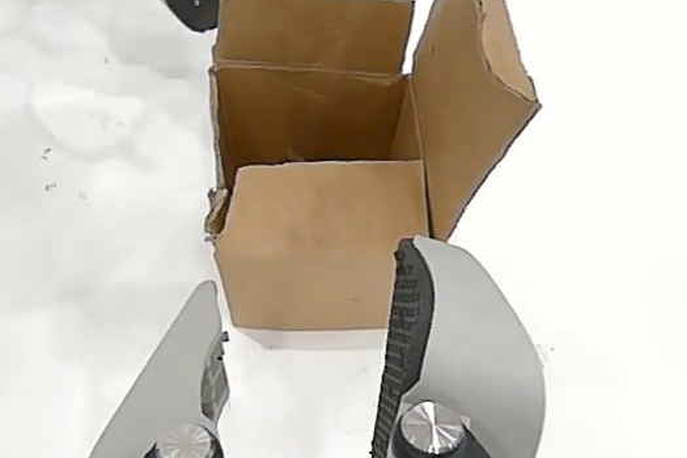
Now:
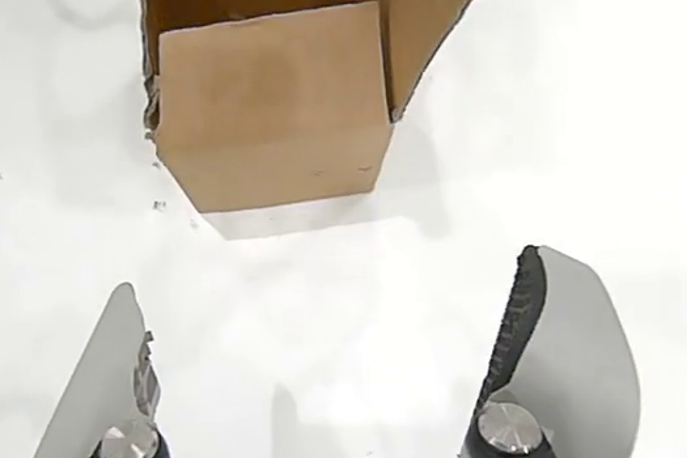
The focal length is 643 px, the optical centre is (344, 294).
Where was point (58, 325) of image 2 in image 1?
out of view
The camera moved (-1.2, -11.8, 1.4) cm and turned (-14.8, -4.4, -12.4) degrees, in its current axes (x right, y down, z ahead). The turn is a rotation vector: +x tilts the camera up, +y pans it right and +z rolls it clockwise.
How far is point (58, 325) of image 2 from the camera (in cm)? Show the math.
Match in image 1: out of view, so can't triangulate
Estimated depth ≈ 27.7 cm
